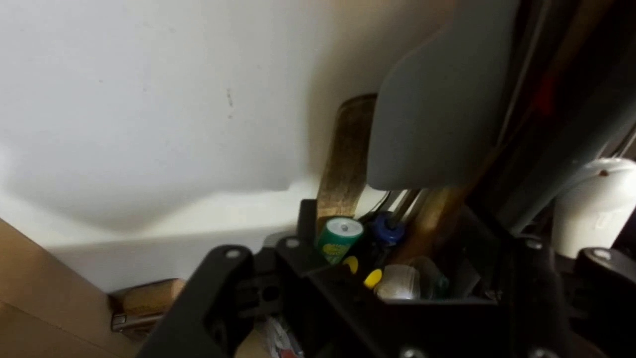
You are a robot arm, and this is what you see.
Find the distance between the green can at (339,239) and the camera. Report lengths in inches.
8.6 in
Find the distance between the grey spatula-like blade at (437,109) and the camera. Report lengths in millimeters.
140 mm
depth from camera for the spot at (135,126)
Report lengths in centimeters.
14.9 cm
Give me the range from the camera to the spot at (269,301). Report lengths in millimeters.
117 mm
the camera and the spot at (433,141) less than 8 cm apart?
no
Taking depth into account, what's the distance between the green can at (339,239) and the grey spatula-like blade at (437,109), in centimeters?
10.6 cm
